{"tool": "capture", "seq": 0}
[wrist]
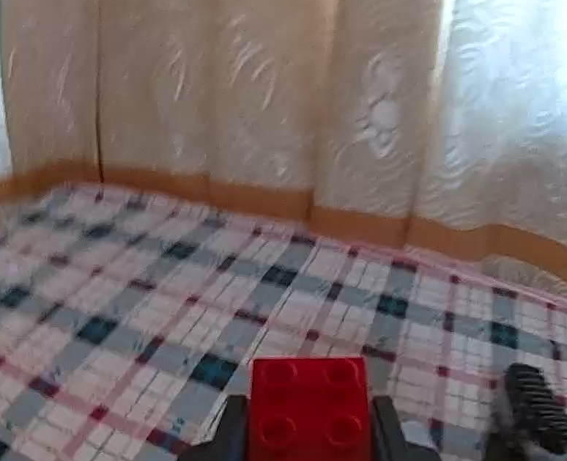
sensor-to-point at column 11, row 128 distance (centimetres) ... 41
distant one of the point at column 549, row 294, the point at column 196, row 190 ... point at column 196, row 190
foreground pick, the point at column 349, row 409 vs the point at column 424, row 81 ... point at column 349, row 409
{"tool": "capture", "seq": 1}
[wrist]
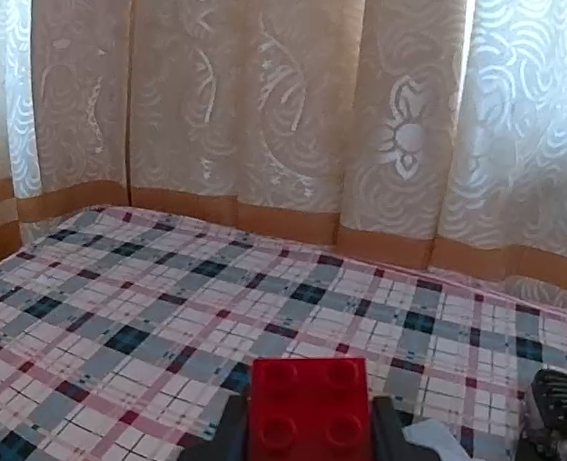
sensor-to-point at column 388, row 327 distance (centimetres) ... 30
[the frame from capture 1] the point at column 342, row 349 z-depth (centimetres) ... 27
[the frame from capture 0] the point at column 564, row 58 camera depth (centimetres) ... 29
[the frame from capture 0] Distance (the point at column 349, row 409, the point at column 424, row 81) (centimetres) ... 27
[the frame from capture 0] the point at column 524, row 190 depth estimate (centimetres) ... 35
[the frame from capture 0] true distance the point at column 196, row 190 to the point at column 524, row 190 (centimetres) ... 30
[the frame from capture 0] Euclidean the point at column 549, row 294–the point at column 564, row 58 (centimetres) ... 20
